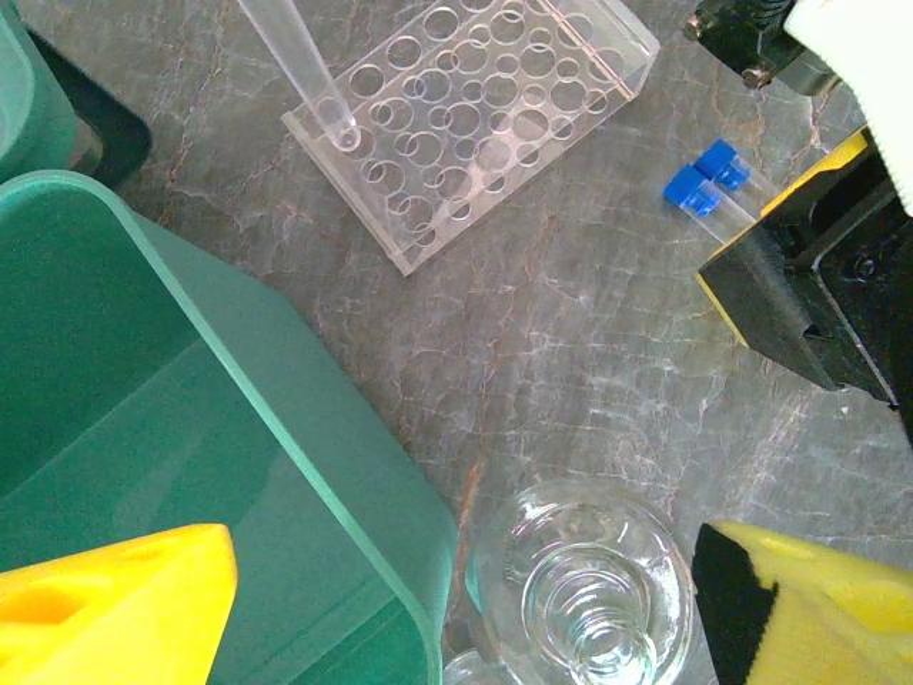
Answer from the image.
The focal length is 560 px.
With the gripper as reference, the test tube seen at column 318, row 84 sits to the left.
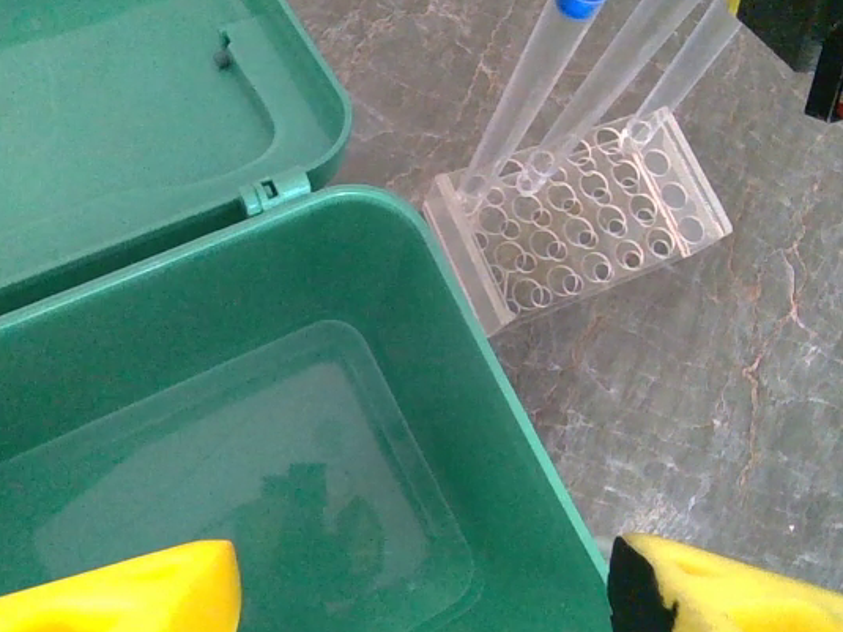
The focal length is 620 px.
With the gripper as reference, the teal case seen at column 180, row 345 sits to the left.
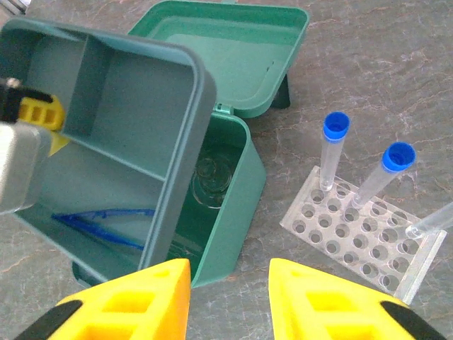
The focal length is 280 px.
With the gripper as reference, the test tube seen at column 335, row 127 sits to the right.
